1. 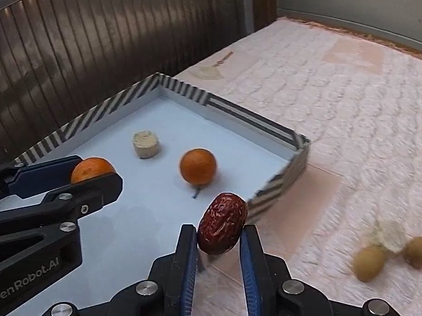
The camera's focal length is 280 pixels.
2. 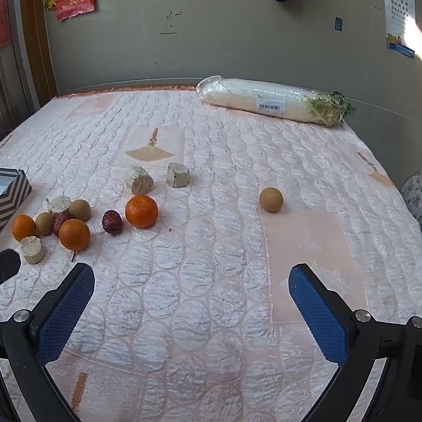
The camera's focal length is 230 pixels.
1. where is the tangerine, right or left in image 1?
Left
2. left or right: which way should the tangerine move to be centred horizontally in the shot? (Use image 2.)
Right
